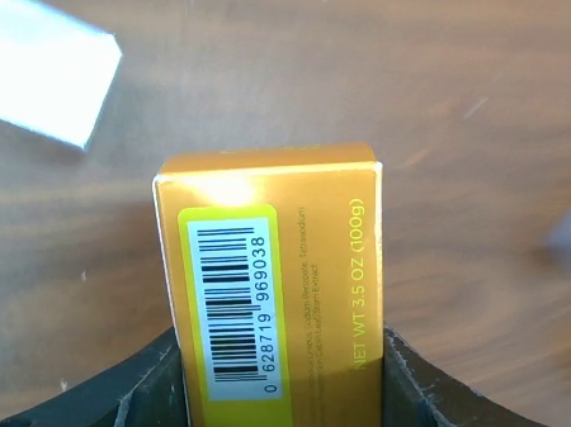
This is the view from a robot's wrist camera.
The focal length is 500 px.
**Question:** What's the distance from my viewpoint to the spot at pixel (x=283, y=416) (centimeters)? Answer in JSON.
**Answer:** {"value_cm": 11.4}

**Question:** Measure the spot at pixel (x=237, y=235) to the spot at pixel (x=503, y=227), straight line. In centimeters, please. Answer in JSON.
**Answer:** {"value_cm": 25.6}

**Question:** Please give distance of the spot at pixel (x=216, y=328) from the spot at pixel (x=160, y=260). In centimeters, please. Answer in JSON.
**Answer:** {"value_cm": 12.5}

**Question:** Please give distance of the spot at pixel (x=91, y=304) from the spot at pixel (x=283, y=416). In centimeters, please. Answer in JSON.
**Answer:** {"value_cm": 13.2}

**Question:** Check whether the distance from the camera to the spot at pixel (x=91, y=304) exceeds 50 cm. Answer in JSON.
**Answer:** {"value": false}

